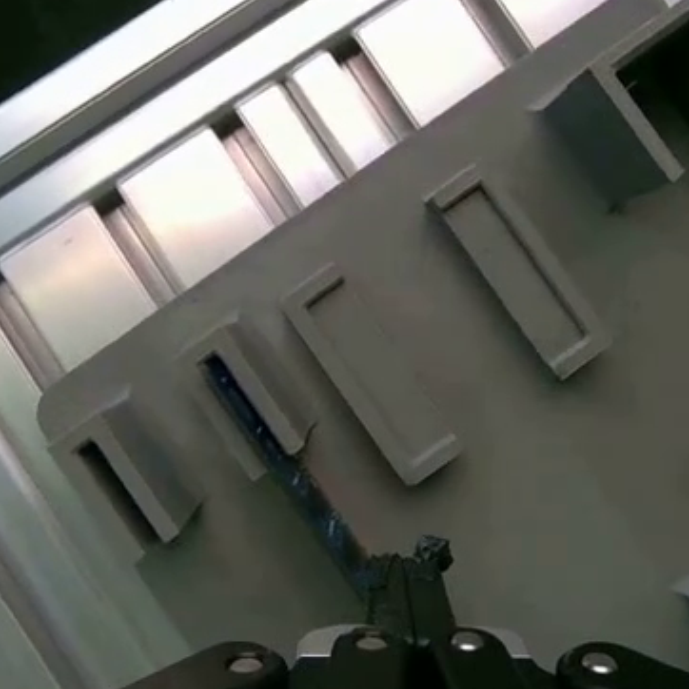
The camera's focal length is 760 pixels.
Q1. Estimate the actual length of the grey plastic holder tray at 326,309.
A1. 5.8 centimetres

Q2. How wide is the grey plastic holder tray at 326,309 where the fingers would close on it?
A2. 1.8 centimetres

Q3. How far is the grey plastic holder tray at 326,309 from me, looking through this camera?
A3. 19.5 centimetres

